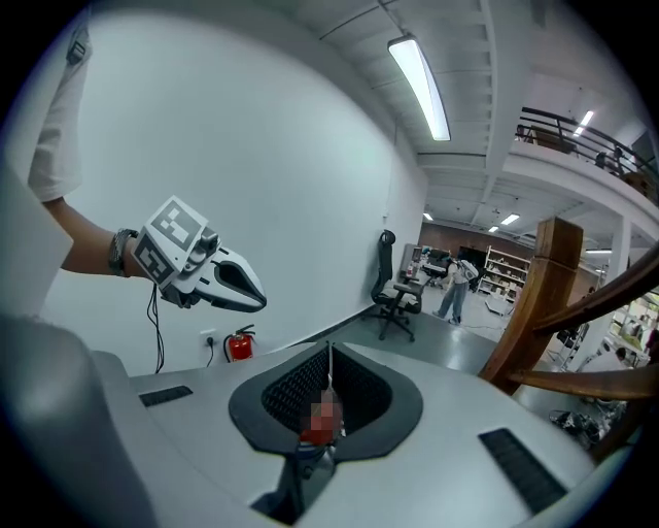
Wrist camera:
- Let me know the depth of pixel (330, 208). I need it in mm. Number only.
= 1107
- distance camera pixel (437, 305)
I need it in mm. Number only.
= 3133
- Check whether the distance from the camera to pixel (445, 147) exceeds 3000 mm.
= no
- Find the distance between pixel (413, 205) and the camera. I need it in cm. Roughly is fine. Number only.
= 235
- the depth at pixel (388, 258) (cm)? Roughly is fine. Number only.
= 178
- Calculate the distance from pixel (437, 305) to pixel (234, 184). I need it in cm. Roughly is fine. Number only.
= 405
